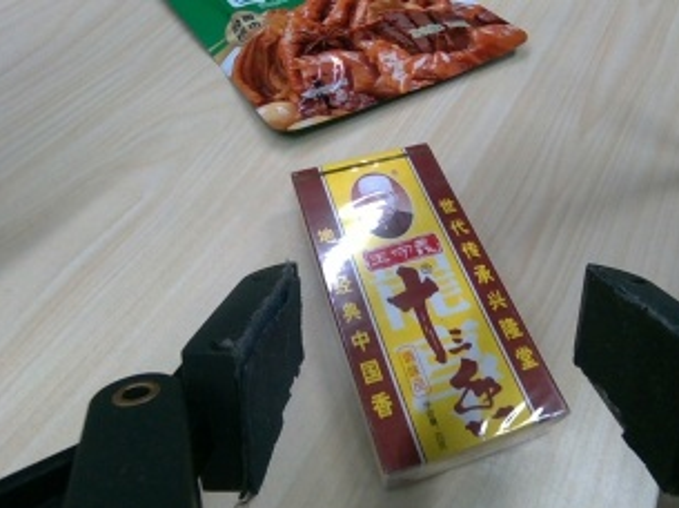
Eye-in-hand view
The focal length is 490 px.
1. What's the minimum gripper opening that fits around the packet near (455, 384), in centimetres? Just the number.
5.8
